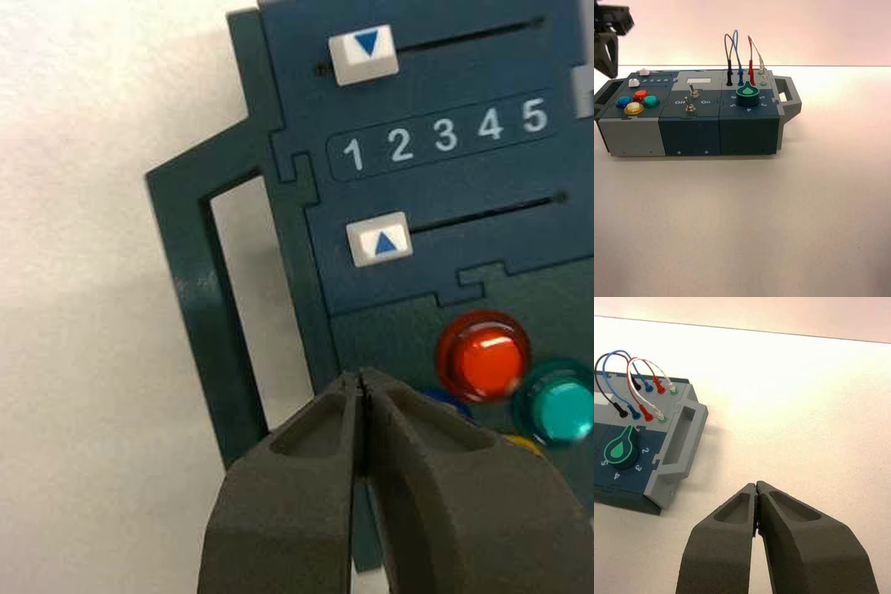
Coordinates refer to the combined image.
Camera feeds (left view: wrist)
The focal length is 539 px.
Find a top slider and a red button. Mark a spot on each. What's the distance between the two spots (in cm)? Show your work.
Top slider: pixel (365, 56), depth ≈ 15.4 cm
Red button: pixel (482, 356), depth ≈ 17.8 cm
Gap across the image ≈ 9.8 cm
Depth gap = 17.8 − 15.4 = 2.4 cm
Total distance = √(gap across the image² + depth gap²) = √(9.8² + 2.4²) = 10.1 cm
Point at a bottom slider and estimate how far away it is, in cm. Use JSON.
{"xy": [379, 239], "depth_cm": 16.9}
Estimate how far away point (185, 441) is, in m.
0.277
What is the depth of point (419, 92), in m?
0.170
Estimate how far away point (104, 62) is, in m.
0.244
